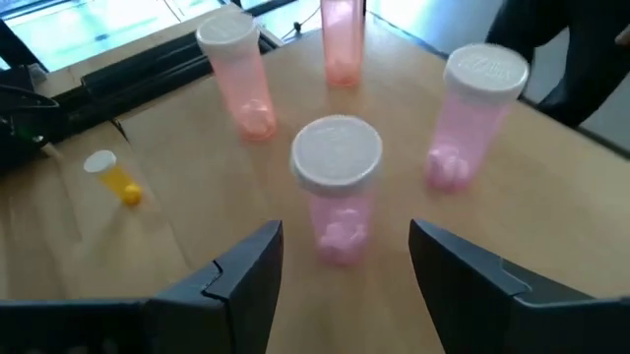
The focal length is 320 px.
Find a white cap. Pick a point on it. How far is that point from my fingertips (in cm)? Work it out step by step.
Where the fingertips would meet: at (352, 231), depth ≈ 10.9 cm
White cap: at (338, 144), depth ≈ 9.4 cm
Forward = object depth − fingertip depth = 9.4 − 10.9 = -1.5 cm
Right of the fingertips ≈ -0.6 cm
Down from the fingertips ≈ -2.8 cm
Total distance = √(forward² + right² + down²) = √((-1.5)² + (-0.6)² + (-2.8)²) = 3.2 cm
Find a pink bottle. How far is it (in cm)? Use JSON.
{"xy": [486, 73], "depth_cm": 10.9}
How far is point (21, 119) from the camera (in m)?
0.39
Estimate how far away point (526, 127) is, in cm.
17.3
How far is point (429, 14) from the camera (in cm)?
214.9
